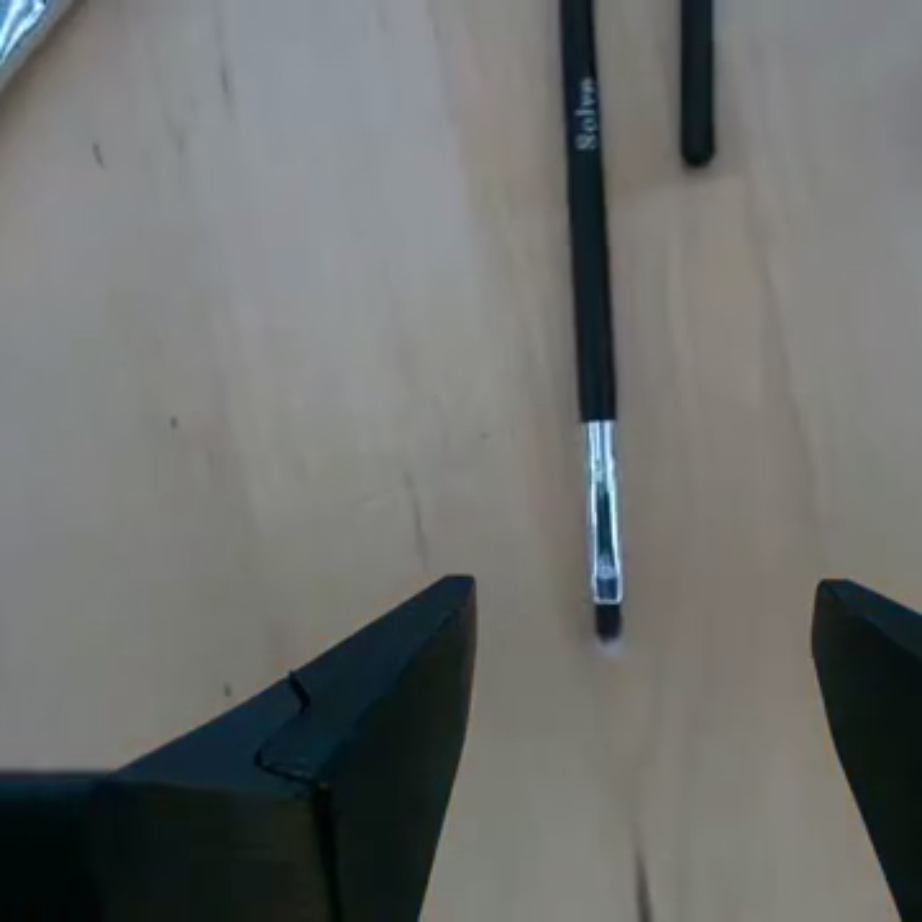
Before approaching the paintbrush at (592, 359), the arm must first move 0.6 centimeters left and 2.5 centimeters up.
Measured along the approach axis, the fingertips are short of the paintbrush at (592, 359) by 3.9 centimeters.
